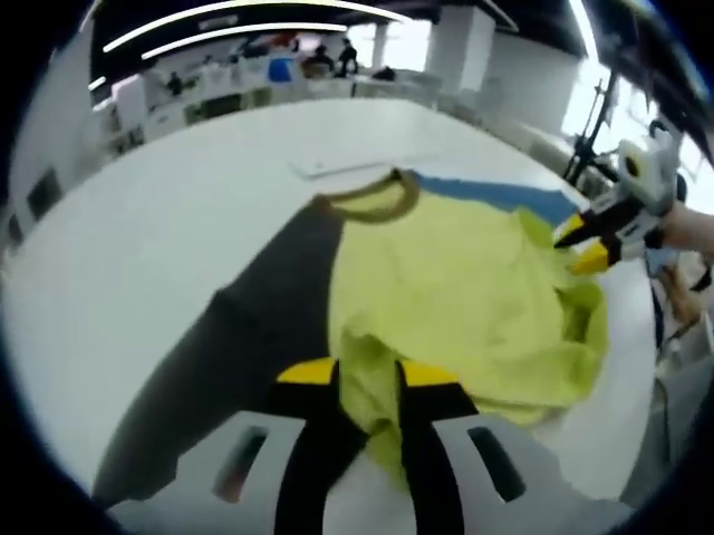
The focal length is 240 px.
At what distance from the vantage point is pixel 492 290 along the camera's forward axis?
0.610 feet

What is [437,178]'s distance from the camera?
1.072 feet

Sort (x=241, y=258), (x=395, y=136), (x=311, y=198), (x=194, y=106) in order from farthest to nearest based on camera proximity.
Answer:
(x=194, y=106) > (x=395, y=136) > (x=311, y=198) > (x=241, y=258)

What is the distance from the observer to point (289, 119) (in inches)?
19.81

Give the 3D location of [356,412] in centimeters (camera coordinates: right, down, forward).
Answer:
(-0.5, 8.1, 10.7)

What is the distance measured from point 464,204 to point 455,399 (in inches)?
10.16

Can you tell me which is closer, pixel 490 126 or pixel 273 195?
pixel 273 195

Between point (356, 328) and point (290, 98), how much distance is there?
2171mm

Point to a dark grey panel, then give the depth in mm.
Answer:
[257,301], 158 mm

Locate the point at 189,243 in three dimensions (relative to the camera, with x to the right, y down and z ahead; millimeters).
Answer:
(-178, -18, 190)

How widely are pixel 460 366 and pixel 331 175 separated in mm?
270

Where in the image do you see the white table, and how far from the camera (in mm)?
(167, 223), 207 mm

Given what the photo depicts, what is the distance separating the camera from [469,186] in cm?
32.6

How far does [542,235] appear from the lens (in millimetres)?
225

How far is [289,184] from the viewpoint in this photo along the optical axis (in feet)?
0.91

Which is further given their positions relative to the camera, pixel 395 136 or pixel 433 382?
pixel 395 136

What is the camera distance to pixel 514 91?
3047mm

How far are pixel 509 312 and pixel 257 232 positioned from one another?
0.783 ft

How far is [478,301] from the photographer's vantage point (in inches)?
6.92
